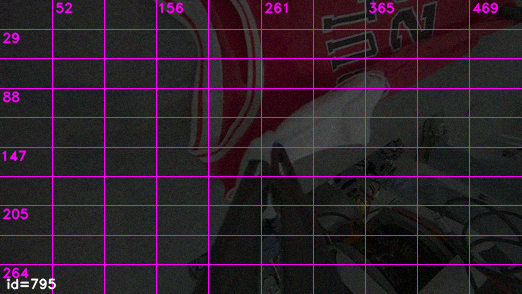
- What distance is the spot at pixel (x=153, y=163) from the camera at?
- Roughly 6.5 in.
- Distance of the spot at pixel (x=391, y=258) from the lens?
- Roughly 14.6 in.
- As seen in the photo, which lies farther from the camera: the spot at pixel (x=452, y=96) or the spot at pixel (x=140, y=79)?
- The spot at pixel (x=452, y=96).
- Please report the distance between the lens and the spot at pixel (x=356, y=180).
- Roughly 28.1 in.
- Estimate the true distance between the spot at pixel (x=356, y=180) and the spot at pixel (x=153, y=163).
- Roughly 27.1 in.
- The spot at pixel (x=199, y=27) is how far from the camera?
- Roughly 5.4 in.
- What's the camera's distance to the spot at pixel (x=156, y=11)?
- Roughly 5.0 in.
